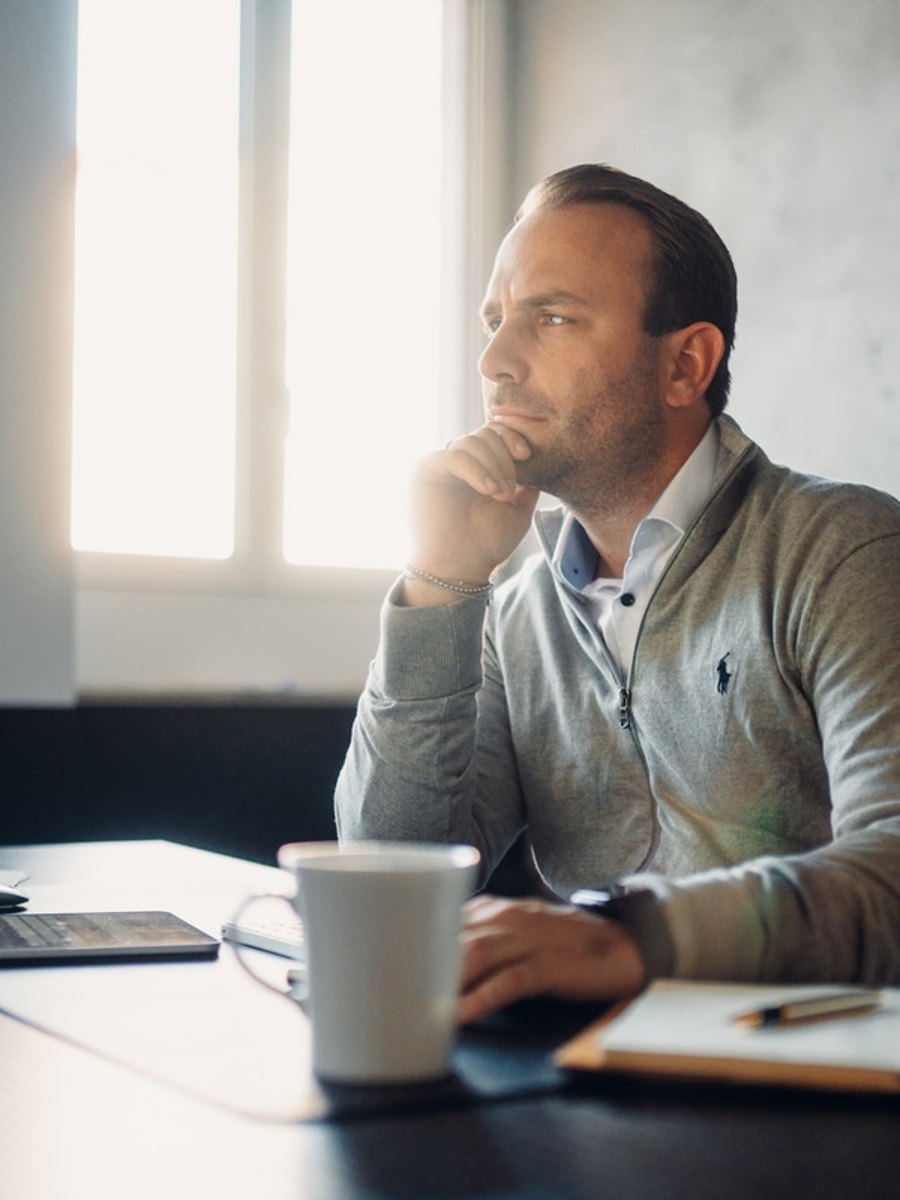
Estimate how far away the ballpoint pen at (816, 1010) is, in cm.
72.4
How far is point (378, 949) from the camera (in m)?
0.660
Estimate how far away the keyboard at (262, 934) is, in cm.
104.4
